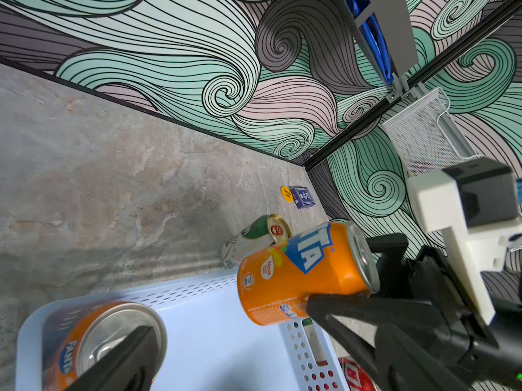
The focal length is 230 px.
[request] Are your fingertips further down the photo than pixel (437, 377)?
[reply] No.
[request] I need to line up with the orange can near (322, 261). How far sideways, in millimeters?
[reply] It's 41 mm right.
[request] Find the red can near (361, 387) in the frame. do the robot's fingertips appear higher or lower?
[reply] In the frame, the robot's fingertips appear higher than the red can near (361, 387).
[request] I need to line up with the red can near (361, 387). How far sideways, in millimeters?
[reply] It's 142 mm right.
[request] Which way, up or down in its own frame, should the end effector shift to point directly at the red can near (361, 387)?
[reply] You'd move down.
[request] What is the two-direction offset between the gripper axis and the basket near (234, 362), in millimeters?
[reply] It's 43 mm left and 236 mm down in the gripper's frame.
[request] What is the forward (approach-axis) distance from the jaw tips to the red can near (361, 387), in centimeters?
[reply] That'd be 12.5 cm.
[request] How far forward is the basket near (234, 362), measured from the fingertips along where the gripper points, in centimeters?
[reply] I'd say 13.0 cm.
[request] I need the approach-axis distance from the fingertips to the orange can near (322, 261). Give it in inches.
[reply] That'd be 2.7 in.
